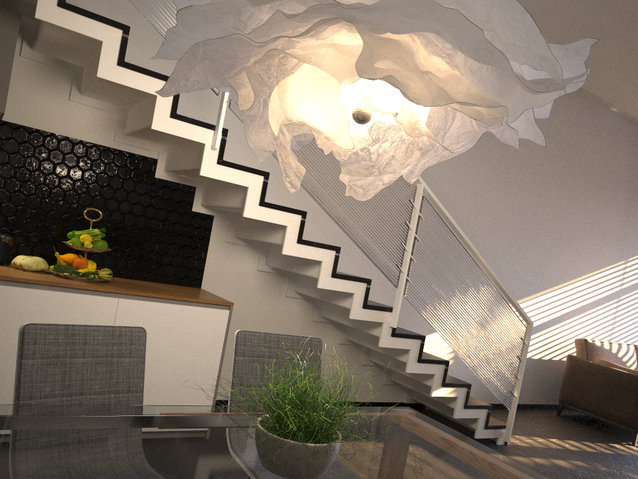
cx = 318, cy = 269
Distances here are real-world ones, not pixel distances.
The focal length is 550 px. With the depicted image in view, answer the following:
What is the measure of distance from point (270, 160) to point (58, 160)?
1.47 meters

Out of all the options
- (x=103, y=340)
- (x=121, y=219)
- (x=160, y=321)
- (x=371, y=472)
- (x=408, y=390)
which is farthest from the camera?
(x=408, y=390)

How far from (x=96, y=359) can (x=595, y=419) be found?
616cm

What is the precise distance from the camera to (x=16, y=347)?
2864 millimetres

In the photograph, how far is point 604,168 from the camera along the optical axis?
6433 mm

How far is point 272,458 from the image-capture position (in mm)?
1411

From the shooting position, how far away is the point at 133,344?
6.45 ft

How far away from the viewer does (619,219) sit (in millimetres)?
6732

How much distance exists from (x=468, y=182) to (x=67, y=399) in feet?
14.3

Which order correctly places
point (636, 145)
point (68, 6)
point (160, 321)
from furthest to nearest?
point (636, 145), point (160, 321), point (68, 6)

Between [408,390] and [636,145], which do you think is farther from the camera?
[636,145]

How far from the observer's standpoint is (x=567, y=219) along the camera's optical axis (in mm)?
6180

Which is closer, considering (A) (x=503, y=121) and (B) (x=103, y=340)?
(A) (x=503, y=121)

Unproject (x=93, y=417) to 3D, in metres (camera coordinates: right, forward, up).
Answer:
(-0.65, 1.59, -0.43)

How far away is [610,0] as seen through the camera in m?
3.88

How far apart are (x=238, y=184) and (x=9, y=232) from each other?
4.71 ft

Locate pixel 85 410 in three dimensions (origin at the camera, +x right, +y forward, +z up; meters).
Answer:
(-0.69, 1.63, -0.42)

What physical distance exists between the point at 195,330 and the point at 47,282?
2.88 feet

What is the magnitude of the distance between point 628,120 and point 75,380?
6885 millimetres

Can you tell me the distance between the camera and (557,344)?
6381 mm

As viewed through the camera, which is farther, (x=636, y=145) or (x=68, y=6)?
(x=636, y=145)

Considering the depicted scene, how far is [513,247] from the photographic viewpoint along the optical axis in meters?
5.76

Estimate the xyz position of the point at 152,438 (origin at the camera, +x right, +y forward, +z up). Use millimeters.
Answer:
(-456, 1516, -464)
